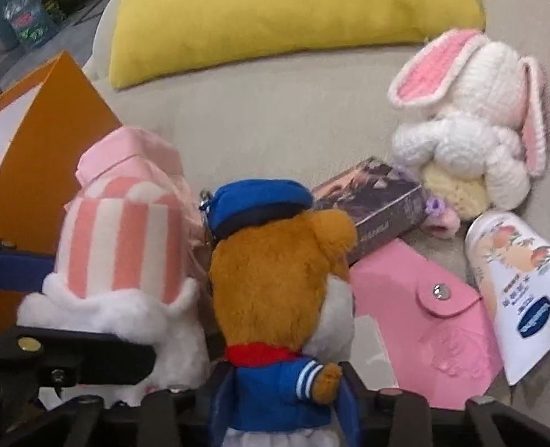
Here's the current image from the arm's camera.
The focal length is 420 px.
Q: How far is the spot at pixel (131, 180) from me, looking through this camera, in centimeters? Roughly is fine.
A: 17 cm
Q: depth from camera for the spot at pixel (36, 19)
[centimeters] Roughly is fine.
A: 218 cm
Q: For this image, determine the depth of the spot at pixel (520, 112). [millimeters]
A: 220 mm
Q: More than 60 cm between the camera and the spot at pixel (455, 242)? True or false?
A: False
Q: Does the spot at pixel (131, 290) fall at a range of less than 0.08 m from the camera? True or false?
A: False
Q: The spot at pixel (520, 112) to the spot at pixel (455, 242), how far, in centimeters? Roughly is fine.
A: 9 cm
